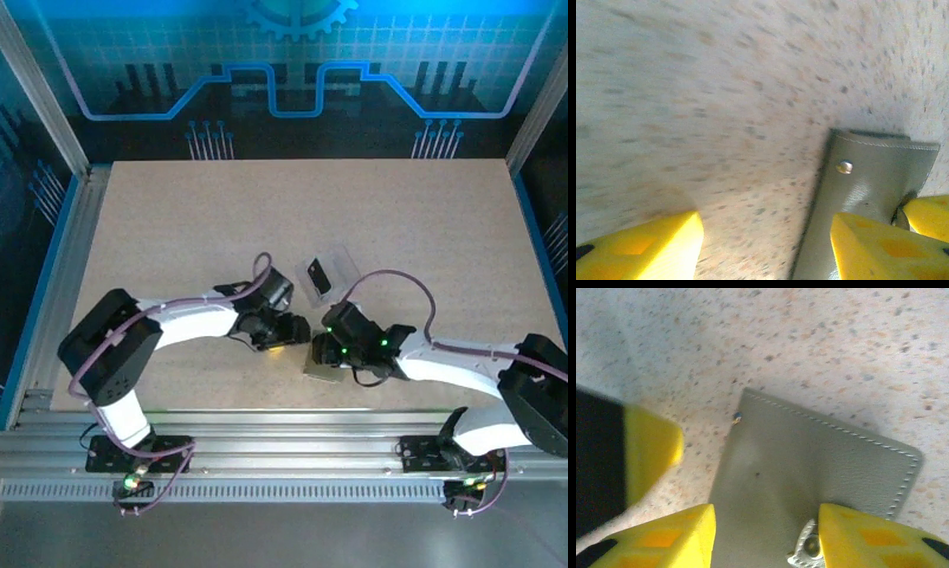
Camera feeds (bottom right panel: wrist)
To center the gripper on the card holder at pixel (809, 463), go left or right? Tell me briefly.
Looks like right.
How much should the hand move up or down, in its own frame, to line up with the card holder at pixel (809, 463)? Tell me briefly.
Target offset 15 mm up.
How far does the hand need to go straight ahead to be even with the card holder at pixel (809, 463)? Tell me briefly.
15 mm more.
